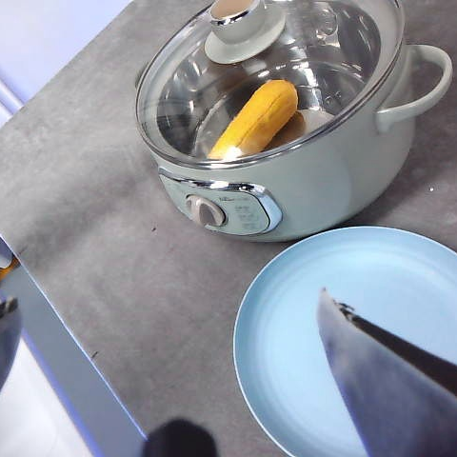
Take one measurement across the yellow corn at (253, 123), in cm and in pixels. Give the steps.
Real size ≈ 4.4 cm
Edge pixels: (240, 111), (272, 140)
Size in the image = √((272 - 240)² + (140 - 111)²) = 43 px
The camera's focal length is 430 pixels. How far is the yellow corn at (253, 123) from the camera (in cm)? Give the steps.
Depth = focal length · real size / size in the image = 430 · 4.4 / 43 = 44.0 cm
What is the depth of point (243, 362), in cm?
36.5
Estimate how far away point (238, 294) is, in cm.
42.2
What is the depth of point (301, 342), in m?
0.367
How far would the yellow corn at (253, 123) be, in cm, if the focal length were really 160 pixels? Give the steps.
Depth = focal length · real size / size in the image = 160 · 4.4 / 43 = 16.4 cm
